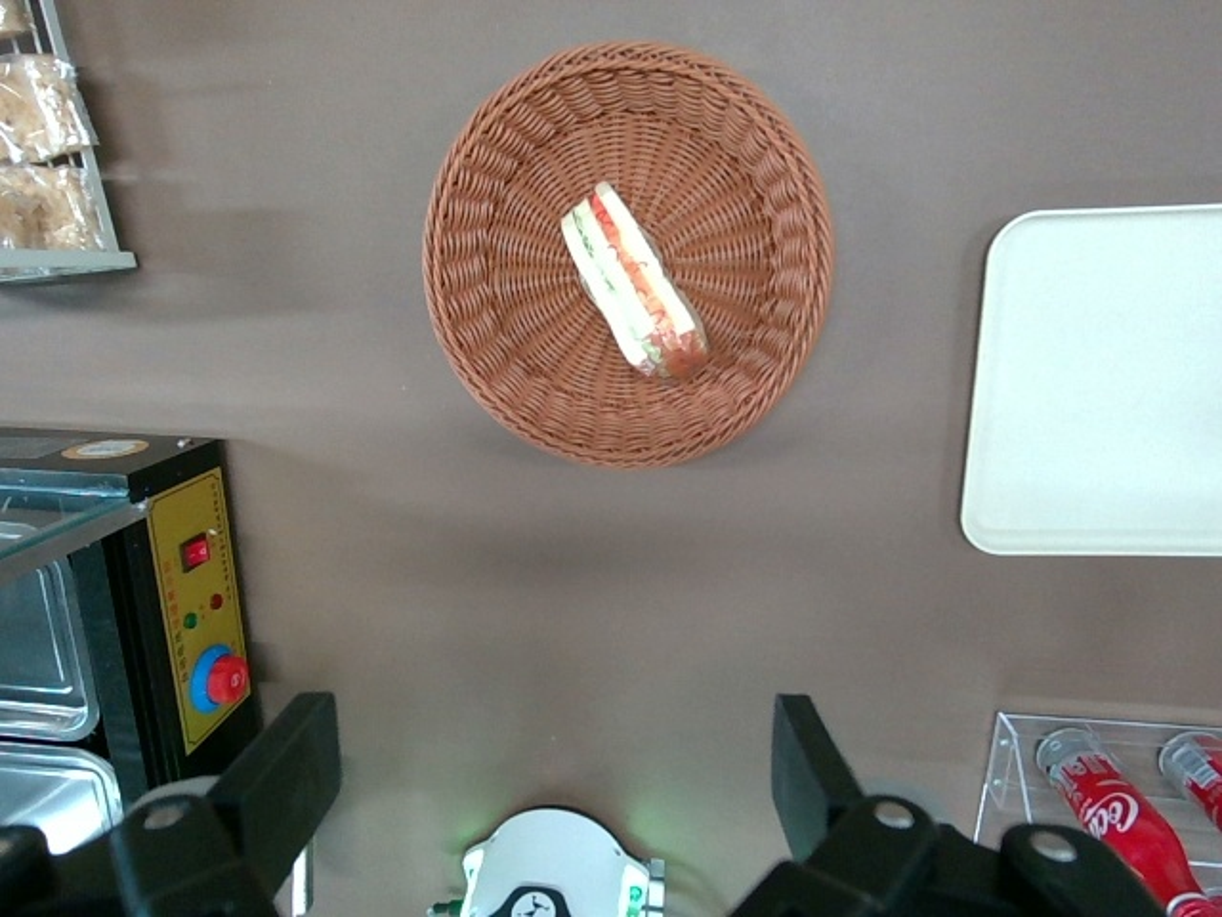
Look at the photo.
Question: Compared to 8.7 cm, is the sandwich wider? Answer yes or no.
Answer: no

